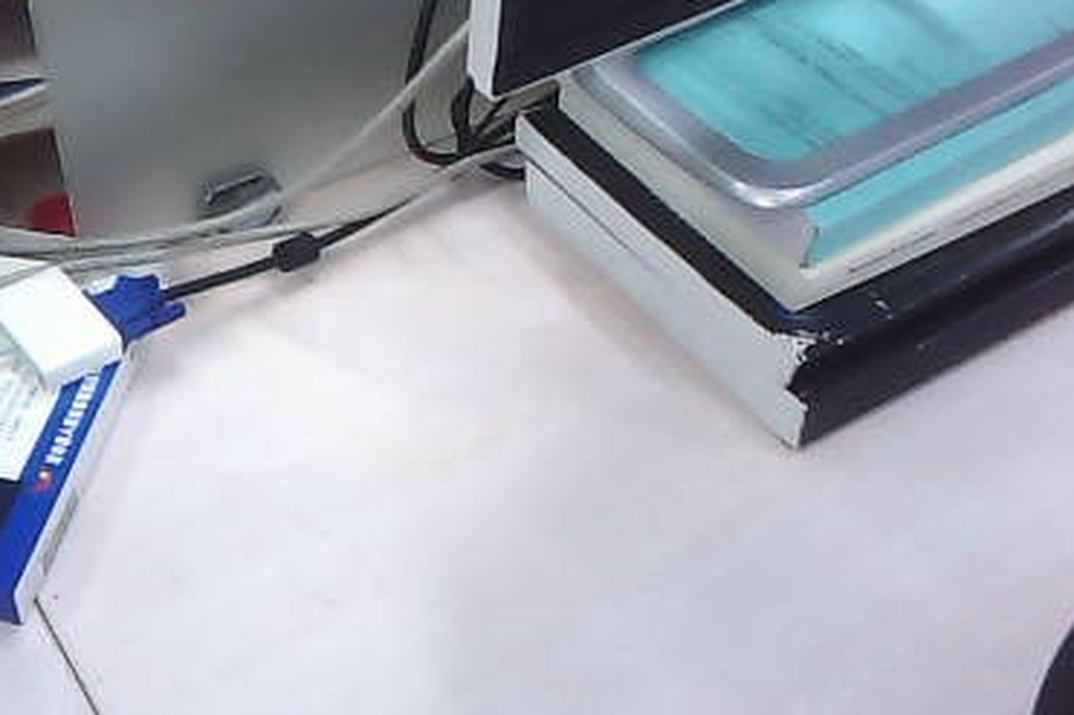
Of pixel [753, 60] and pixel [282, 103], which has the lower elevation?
It's pixel [282, 103].

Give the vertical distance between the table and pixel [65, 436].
Its height is 0.9in.

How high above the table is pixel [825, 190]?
It's 4.0in up.

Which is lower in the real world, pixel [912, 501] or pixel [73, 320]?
Pixel [912, 501] is lower.

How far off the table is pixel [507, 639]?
Its height is 0.0in.

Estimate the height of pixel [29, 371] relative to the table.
It's 1.0in up.

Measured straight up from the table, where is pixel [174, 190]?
It's 1.3in up.

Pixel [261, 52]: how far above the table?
Its height is 3.8in.

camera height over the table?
The camera is at 18.2in.

